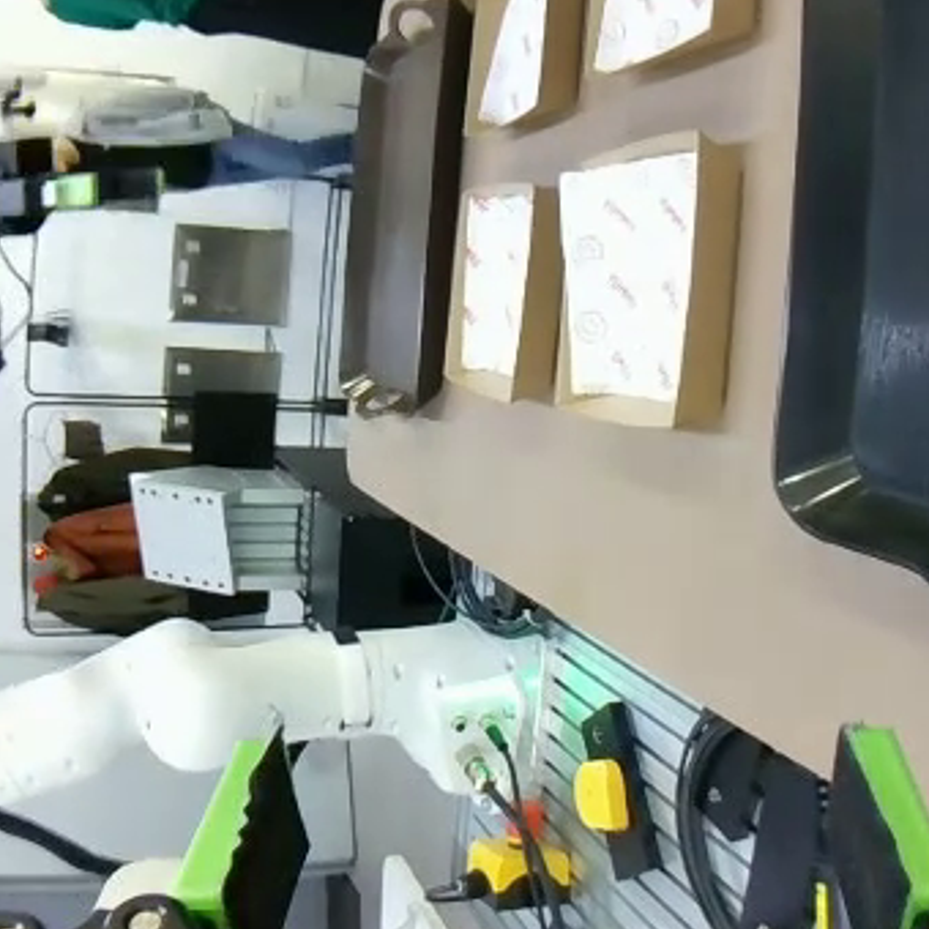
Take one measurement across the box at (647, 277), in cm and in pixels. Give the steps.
True size ≈ 15.3 cm
Edge pixels: (644, 424), (651, 140)
Apparent size = sqrt((651 - 644)^2 + (424 - 140)^2) = 284 px
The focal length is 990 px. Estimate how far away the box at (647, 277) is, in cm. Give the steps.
Depth = focal length * true size / apparent size = 990 * 15.3 / 284 = 53.3 cm
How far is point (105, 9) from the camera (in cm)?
234.9
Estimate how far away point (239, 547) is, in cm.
198.7
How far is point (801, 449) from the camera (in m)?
0.395
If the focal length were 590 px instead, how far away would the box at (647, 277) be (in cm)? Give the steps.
Depth = focal length * true size / apparent size = 590 * 15.3 / 284 = 31.8 cm
